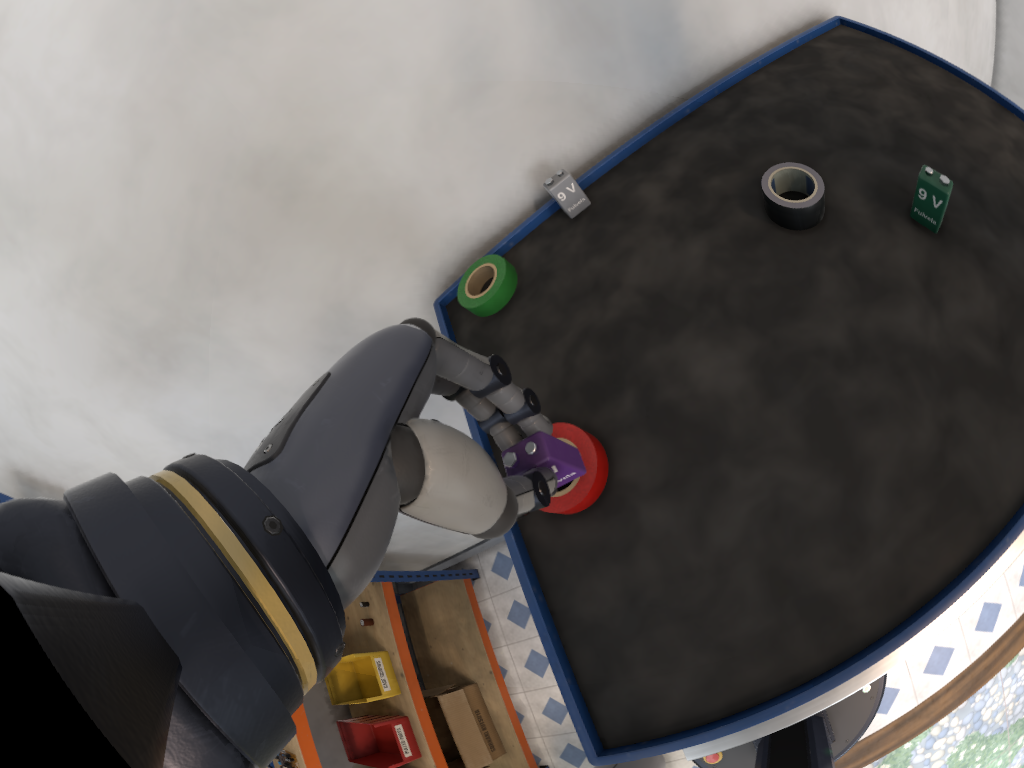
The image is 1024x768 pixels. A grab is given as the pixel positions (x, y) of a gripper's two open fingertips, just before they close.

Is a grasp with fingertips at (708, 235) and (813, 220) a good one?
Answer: No

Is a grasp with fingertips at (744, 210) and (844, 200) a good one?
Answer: Yes

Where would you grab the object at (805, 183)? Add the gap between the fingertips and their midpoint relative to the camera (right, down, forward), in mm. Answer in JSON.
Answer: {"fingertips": [[751, 201], [837, 205]], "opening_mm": 71, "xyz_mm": [212, -136, 213]}

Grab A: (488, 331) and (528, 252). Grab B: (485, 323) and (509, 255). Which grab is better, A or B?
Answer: B

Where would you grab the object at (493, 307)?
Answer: [[465, 320], [516, 256]]

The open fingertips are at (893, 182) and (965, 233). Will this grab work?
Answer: Yes

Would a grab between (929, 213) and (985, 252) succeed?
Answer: No

